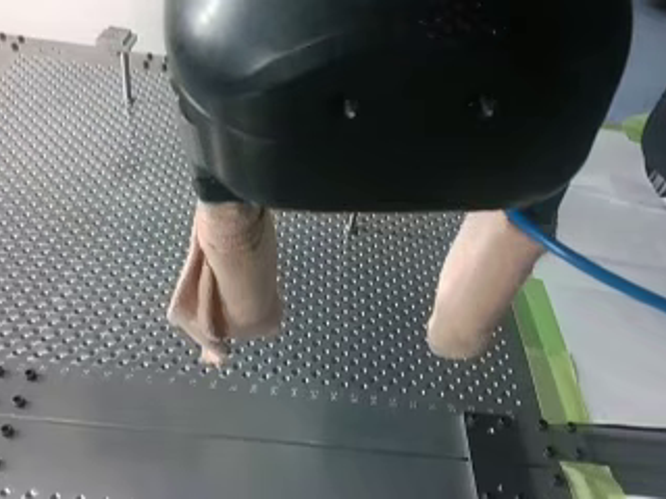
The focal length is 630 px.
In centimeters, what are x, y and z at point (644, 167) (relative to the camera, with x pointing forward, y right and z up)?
(107.3, 52.0, 13.7)

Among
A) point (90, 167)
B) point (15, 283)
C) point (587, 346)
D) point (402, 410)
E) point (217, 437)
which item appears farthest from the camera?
point (90, 167)

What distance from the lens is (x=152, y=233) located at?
76.1 cm

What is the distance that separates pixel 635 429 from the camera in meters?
0.655

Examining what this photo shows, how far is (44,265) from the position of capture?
696 millimetres

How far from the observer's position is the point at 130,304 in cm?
67.2

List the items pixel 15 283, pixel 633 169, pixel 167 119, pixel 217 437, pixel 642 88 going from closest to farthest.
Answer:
pixel 217 437
pixel 15 283
pixel 167 119
pixel 633 169
pixel 642 88

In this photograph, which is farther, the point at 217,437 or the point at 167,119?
the point at 167,119

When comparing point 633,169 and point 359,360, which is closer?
point 359,360

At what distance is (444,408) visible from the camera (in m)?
0.634

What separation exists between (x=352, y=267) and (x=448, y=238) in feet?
0.498

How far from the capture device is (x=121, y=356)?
62.2cm

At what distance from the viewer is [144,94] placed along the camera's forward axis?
0.993m

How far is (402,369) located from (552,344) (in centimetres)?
18.8

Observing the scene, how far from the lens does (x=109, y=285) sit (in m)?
0.688

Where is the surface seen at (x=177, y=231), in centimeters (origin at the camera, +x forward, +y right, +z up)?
(77.0, -18.9, 2.2)

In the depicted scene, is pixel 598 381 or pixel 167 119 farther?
pixel 167 119

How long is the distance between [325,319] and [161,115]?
0.454 meters

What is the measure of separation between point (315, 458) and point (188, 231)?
0.335 metres

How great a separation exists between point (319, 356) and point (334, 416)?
74mm

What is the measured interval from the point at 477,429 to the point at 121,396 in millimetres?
342

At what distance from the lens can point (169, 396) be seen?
596 mm

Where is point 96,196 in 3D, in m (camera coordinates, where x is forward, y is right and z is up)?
(0.795, -0.297, 0.066)
